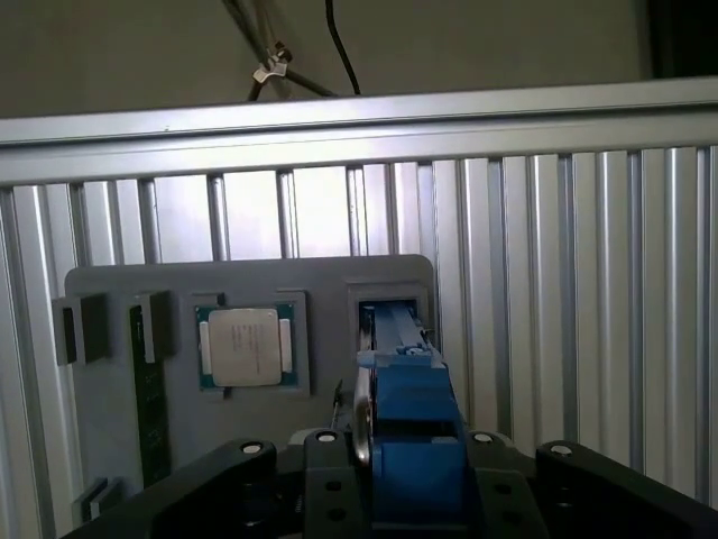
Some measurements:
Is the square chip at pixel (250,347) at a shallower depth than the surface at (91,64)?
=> yes
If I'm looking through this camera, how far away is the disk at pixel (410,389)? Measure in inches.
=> 5.0 inches
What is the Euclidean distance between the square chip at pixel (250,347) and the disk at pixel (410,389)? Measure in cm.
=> 13.3 centimeters
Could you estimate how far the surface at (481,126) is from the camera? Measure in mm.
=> 257 millimeters
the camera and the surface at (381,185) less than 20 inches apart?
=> yes
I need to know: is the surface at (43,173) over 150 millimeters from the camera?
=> yes
